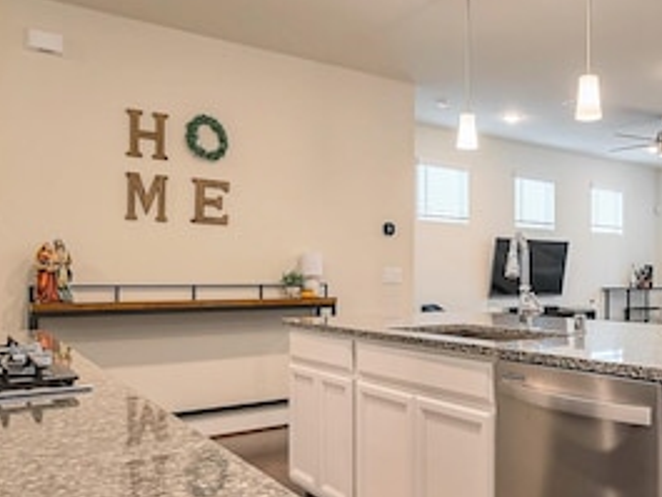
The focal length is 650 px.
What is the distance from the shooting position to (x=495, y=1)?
3625 mm

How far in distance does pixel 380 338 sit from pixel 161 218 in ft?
7.87

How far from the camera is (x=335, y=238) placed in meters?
5.10

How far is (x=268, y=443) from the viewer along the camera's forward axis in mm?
4419

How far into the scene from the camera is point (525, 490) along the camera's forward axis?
1.79 metres

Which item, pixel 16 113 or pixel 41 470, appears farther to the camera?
pixel 16 113

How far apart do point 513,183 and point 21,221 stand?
5.03 m

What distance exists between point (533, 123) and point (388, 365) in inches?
186

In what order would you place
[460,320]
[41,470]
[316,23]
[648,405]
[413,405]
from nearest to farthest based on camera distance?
[41,470], [648,405], [413,405], [460,320], [316,23]

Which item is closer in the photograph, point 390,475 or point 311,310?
point 390,475

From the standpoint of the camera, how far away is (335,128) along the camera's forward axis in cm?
511

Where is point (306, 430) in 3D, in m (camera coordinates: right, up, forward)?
(-0.08, -0.89, 3.25)

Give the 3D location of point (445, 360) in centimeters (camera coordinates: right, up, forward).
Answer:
(41, -39, 220)

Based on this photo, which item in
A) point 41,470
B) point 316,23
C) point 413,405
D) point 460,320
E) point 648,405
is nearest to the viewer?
point 41,470

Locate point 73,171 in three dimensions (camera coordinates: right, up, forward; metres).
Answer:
(-1.41, 0.44, 4.38)

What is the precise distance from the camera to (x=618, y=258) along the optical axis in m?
8.29

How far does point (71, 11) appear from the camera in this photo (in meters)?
4.38

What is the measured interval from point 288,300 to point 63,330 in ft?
4.26

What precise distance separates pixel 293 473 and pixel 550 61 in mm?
3274

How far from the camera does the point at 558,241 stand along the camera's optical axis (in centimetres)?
770

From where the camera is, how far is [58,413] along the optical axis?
127 cm

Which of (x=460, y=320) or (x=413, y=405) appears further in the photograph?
(x=460, y=320)

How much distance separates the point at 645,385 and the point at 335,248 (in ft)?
12.3
